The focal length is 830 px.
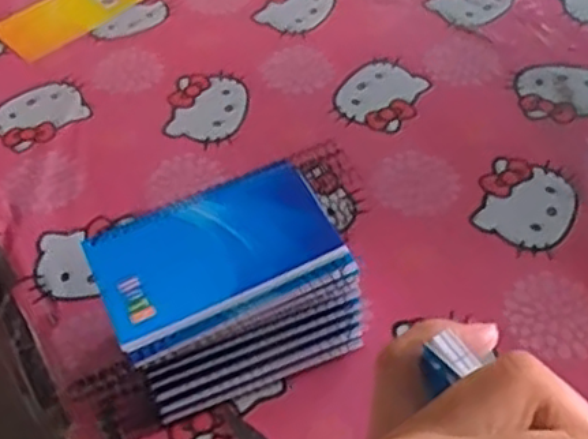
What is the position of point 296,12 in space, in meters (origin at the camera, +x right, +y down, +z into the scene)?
(0.002, -0.197, 0.781)

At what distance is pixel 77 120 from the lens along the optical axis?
28.07 inches

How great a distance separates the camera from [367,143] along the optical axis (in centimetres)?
65.9

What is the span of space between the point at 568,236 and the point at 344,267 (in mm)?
199

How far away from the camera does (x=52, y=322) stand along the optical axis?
0.573 metres

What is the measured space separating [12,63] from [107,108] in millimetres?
127

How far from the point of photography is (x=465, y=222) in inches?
23.50

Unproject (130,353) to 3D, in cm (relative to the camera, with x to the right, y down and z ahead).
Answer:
(-8.5, 6.9, 44.1)

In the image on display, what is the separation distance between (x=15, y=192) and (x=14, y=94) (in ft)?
0.414

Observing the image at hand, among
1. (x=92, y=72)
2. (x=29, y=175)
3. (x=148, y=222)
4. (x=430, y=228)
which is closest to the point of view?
(x=148, y=222)

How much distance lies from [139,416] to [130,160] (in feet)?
0.762

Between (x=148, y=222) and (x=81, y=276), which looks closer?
(x=148, y=222)

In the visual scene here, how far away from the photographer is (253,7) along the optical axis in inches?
31.29

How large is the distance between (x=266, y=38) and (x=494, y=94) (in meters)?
0.215

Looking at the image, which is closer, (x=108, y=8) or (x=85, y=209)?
(x=85, y=209)

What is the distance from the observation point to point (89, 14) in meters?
0.810

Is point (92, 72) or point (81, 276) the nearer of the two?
point (81, 276)

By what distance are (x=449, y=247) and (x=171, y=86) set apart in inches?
11.60

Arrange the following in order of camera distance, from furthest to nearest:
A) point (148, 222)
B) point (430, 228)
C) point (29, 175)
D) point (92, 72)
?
1. point (92, 72)
2. point (29, 175)
3. point (430, 228)
4. point (148, 222)

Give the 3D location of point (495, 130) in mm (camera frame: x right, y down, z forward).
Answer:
(161, -71, 651)

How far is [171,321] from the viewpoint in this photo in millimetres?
447

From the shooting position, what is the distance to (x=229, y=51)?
0.748 metres

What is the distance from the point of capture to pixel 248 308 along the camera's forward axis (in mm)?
461
